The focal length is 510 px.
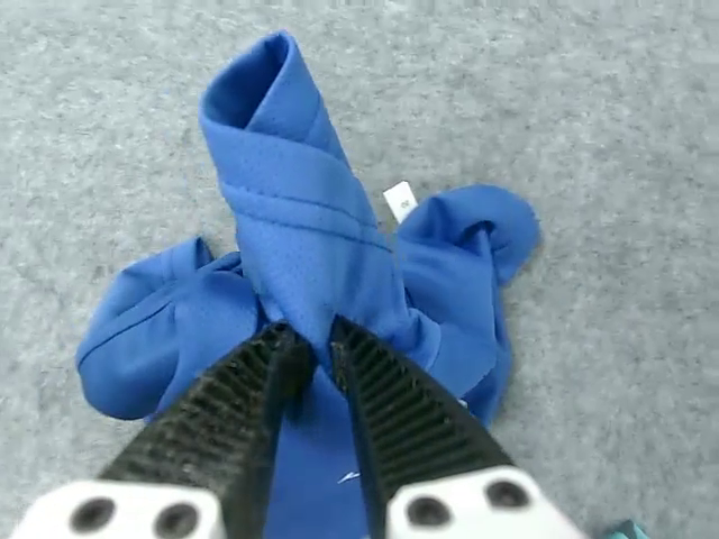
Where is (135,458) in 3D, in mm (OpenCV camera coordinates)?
(-35, 32, 84)

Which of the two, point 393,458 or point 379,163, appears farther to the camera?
point 379,163

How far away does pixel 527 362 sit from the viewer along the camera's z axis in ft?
0.845

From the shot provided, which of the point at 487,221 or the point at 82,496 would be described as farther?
the point at 487,221

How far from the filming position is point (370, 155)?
0.272 m

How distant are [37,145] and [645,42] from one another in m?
0.336

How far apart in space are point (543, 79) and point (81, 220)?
26.0 centimetres

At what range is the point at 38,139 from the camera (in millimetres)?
284

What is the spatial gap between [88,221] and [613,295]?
0.917 ft

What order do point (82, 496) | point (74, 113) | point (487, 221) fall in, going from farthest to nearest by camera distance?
point (74, 113), point (487, 221), point (82, 496)

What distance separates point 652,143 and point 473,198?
109 millimetres

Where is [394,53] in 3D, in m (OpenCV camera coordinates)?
(0.023, -0.113, 0.278)

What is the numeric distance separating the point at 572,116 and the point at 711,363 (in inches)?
5.67

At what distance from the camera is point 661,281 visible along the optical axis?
26.2cm

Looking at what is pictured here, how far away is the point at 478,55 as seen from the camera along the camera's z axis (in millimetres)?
276

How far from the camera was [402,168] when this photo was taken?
270mm

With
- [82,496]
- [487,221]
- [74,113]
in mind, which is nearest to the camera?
[82,496]

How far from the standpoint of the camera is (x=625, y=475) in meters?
0.250

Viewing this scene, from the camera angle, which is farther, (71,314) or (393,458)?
(71,314)

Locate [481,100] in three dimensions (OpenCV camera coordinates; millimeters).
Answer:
(68, -86, 273)

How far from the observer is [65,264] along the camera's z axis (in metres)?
0.277

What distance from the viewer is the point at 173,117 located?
0.280 m

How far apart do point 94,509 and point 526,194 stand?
0.242 m
